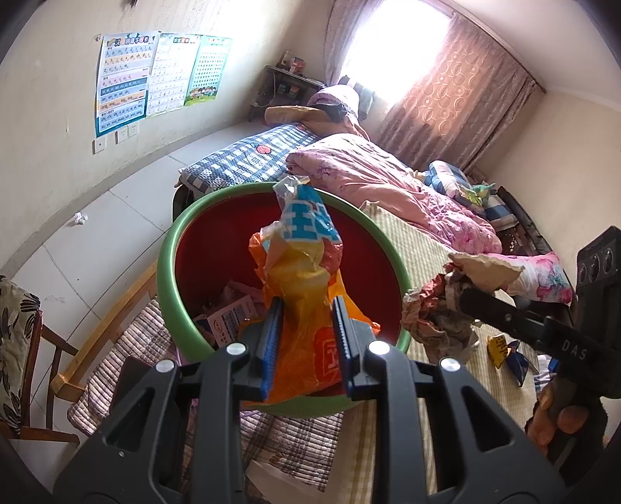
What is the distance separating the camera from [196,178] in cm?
77.4

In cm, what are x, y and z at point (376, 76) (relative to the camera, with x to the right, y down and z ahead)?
(76.6, -188.9, 215.1)

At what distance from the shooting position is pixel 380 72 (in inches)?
82.86

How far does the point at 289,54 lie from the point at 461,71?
2.00 meters

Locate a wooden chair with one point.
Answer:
[23, 349]

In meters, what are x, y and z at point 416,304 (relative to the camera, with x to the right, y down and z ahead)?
(0.070, 0.040, 0.141)

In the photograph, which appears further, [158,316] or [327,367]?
[158,316]

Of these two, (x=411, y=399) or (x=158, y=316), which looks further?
(x=158, y=316)

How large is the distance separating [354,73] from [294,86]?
0.72m

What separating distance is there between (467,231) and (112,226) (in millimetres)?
2037

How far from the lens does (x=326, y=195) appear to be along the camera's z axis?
0.28 metres

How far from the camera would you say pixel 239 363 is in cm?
7.1

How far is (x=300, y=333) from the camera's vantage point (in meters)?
0.11

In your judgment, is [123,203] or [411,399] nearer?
[411,399]

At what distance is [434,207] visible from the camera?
1400 mm

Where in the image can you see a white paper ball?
(80, 218)

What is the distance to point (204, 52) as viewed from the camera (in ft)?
3.83

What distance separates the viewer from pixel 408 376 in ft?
0.20

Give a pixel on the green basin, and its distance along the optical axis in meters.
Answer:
[167,279], 0.130 meters

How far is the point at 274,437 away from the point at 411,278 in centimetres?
47.2
